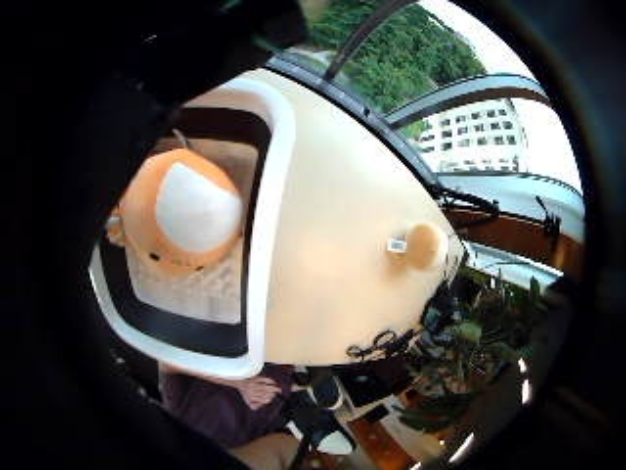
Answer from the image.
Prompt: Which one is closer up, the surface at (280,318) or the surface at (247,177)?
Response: the surface at (247,177)

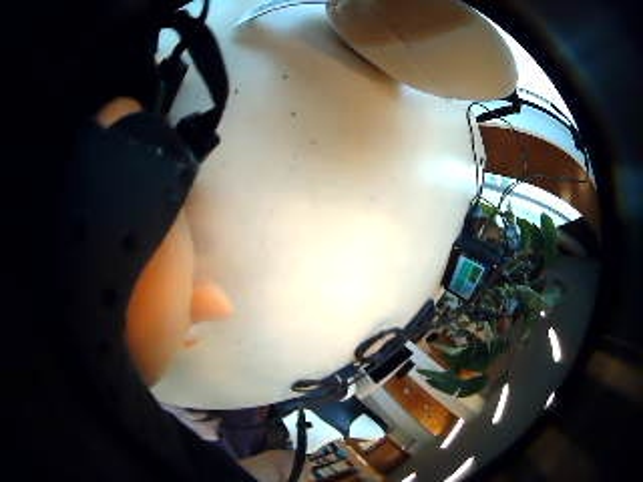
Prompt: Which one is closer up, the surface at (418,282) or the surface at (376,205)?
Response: the surface at (376,205)

